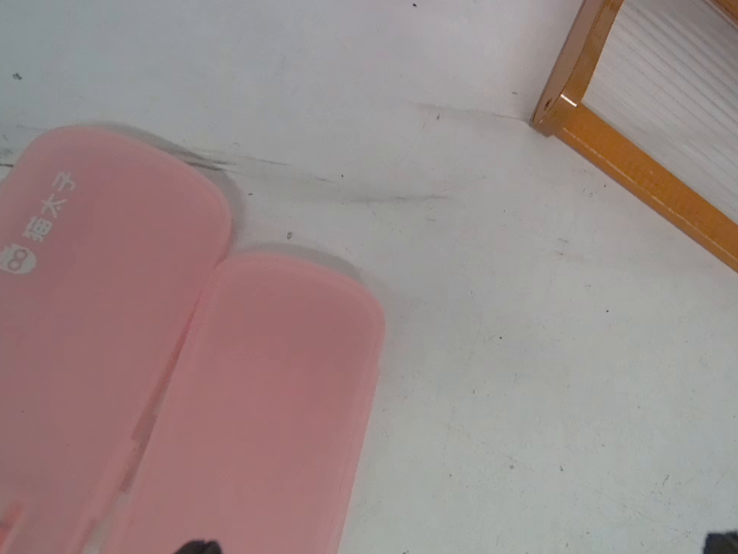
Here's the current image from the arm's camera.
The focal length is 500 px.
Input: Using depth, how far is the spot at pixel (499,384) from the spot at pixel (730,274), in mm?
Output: ~181 mm
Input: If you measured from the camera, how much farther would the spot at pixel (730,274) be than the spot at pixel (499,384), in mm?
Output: ~51 mm
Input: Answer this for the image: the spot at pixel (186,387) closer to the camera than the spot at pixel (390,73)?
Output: yes
